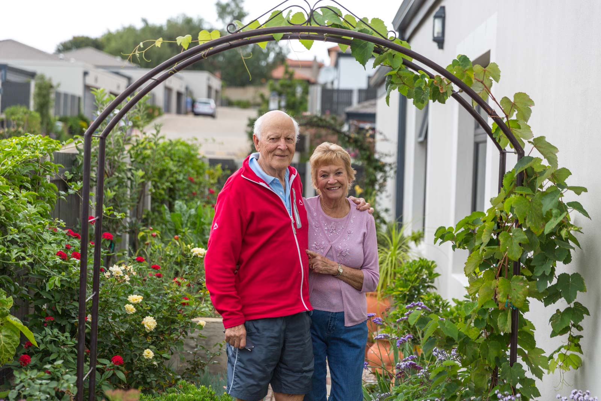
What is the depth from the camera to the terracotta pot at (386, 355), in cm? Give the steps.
Edge pixels: (365, 357), (403, 357)
Actual span across the line of sight ≈ 28.1 cm
Span in the image = 403 - 365 = 38 px
Focal length ≈ 550 px
Distance = focal length × actual span / span in the image = 550 × 28.1 / 38 = 406.7 cm
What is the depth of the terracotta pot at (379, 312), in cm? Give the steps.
Edge pixels: (374, 291), (376, 331)
Actual span across the line of sight ≈ 34.8 cm
Span in the image = √((376 - 374)² + (331 - 291)²) = 40 px
Distance = focal length × actual span / span in the image = 550 × 34.8 / 40 = 478.5 cm
